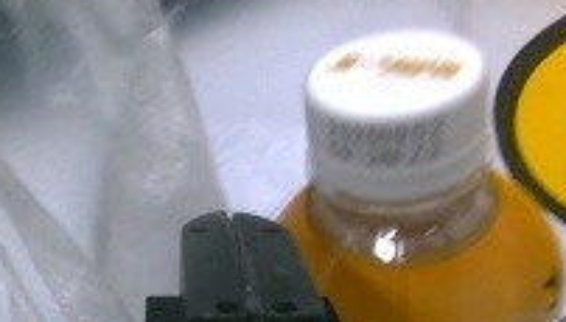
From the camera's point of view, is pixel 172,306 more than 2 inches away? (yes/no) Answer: Yes
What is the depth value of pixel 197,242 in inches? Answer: About 3.9 inches
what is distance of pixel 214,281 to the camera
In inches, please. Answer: About 3.4 inches
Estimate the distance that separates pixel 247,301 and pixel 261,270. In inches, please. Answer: About 0.4 inches
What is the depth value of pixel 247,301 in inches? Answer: About 3.2 inches
